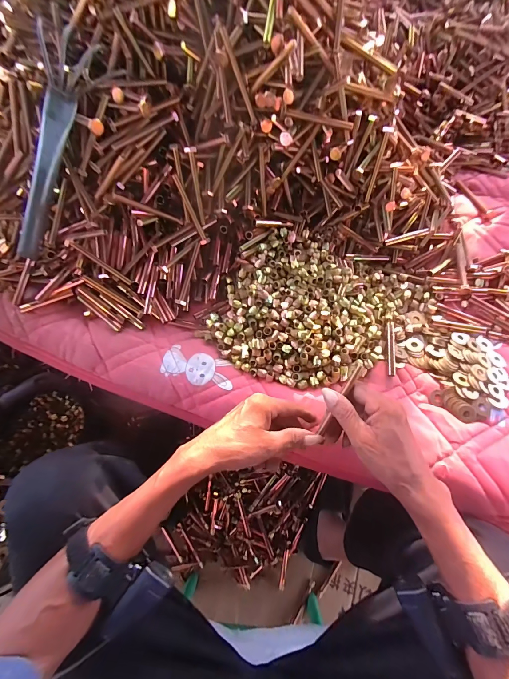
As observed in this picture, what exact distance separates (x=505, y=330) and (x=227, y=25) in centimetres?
60.9

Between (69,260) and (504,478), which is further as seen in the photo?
(69,260)

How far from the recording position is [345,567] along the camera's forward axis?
0.736m

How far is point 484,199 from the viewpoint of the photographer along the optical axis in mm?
613

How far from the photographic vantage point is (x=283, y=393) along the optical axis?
421 millimetres

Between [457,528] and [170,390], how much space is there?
367 millimetres

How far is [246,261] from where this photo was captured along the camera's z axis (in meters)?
0.484

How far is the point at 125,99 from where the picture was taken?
41.3cm

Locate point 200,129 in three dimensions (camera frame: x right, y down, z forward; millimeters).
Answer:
(-78, -310, 437)

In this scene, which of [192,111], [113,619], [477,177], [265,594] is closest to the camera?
[113,619]

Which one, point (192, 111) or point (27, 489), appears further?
point (192, 111)

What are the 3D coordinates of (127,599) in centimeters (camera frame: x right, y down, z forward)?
(-11.9, 24.4, 28.0)

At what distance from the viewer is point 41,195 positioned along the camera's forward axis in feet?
1.349

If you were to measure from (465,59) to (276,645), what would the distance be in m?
1.171

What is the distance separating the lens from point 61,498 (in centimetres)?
32.2

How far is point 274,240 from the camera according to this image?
50.3cm

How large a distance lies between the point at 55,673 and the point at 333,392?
36.7 cm

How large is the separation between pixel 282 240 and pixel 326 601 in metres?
0.827

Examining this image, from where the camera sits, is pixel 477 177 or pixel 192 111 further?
pixel 477 177

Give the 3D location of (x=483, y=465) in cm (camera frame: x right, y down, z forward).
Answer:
(29.4, 16.1, 37.9)

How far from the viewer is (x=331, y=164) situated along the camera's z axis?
503mm

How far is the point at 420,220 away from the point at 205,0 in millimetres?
456

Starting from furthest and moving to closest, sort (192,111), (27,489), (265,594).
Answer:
(265,594)
(192,111)
(27,489)
